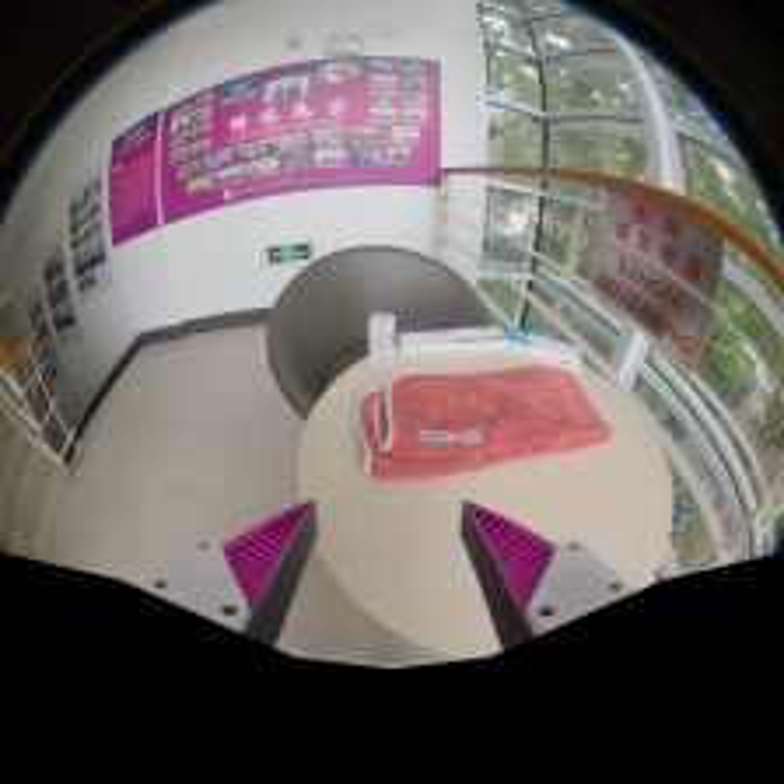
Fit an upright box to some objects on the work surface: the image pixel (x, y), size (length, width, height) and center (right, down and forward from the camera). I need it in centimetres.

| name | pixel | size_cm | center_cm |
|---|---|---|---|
| red towel | [421, 425] | [36.5, 17.5, 3.1] | [13.9, 2.9, 42.2] |

